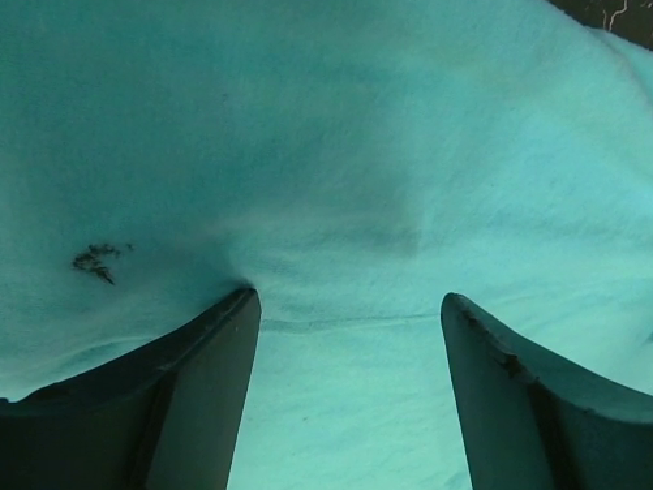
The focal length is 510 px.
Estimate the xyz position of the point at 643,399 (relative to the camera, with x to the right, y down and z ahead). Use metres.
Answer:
(0.047, 0.023, 0.073)

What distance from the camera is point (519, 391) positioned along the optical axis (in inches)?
3.23

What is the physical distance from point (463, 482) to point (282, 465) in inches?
6.28

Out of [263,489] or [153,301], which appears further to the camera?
[263,489]

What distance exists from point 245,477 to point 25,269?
0.443 ft

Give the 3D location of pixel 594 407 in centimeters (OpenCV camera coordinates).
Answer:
(3.7, 2.2, 6.7)

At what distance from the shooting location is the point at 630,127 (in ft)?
0.553

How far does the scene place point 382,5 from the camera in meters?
0.111

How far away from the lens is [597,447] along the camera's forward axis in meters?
0.055

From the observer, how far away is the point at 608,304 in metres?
0.252

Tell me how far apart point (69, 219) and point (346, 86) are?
2.77 inches

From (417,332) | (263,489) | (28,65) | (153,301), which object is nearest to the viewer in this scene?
(28,65)

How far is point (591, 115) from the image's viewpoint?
158mm

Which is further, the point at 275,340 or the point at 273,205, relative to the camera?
the point at 275,340

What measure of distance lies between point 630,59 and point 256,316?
0.144m

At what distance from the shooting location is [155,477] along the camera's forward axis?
8.0 cm

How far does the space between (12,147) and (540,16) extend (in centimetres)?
12.8

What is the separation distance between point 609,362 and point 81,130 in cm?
31.9

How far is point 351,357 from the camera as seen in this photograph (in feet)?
0.617

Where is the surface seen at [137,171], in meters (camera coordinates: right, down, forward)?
(-0.042, -0.016, 0.115)

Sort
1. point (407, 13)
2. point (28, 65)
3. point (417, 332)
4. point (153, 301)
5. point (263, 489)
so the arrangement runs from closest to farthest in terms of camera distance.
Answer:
point (28, 65) < point (407, 13) < point (153, 301) < point (417, 332) < point (263, 489)

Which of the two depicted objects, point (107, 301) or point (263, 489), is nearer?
point (107, 301)

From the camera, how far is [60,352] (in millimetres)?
134
